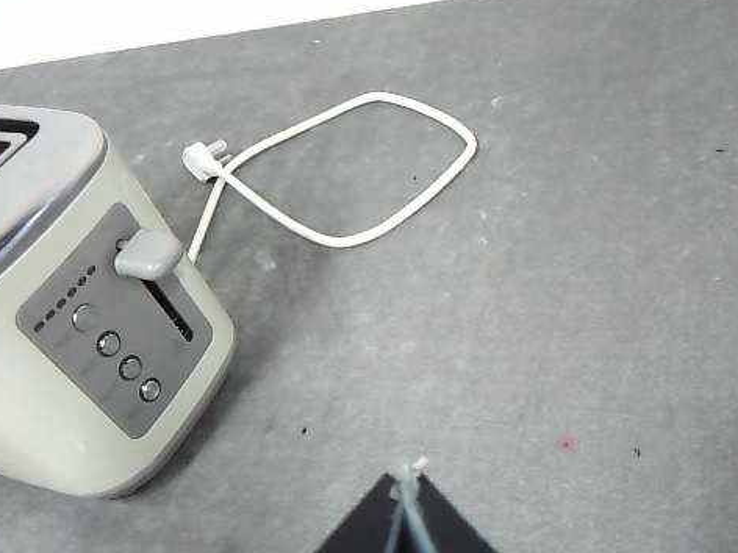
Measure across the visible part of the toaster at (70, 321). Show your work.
Real size: about 21.2 cm
Opposite edges: (70, 111), (70, 494)
Apparent size = 494 - 111 = 383 px
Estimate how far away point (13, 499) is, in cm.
45.7
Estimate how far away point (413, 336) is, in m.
0.462
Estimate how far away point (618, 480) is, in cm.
36.9
